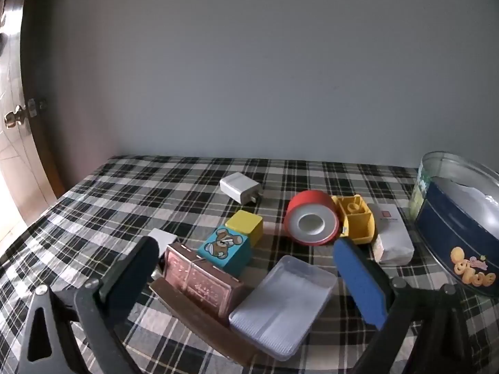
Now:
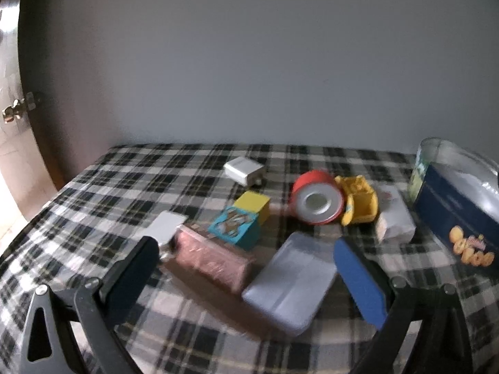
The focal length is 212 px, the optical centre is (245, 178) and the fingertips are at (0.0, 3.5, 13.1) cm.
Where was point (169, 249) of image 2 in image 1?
[159, 266]
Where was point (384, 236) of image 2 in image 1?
[381, 258]
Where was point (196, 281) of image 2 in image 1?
[182, 302]
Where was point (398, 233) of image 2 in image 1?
[396, 255]
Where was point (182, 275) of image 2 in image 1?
[169, 296]
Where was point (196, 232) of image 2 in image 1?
[185, 252]
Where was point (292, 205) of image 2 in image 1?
[286, 225]
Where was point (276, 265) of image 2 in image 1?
[266, 289]
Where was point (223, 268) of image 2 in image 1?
[210, 291]
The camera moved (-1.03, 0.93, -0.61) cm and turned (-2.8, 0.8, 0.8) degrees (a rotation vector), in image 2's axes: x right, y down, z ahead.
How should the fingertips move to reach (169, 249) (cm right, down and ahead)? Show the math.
Same point in image 1: (159, 266)
Lens distortion: too large to triangulate
Estimated depth ≈ 17.9 cm
Right of the camera ≈ -7.0 cm
Down from the camera ≈ 6.5 cm
Offset = (right, down, depth) - fingertips = (-7.0, 6.5, 17.9) - (0.0, 3.5, 13.1) = (-7.0, 3.0, 4.8) cm
Between the fingers? no
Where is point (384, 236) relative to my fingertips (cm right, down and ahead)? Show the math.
Same point in image 1: (381, 258)
Lens distortion: too large to triangulate
Estimated depth ≈ 17.8 cm
Right of the camera ≈ 14.4 cm
Down from the camera ≈ 6.0 cm
Offset = (right, down, depth) - fingertips = (14.4, 6.0, 17.8) - (0.0, 3.5, 13.1) = (14.4, 2.5, 4.7) cm
Between the fingers? no
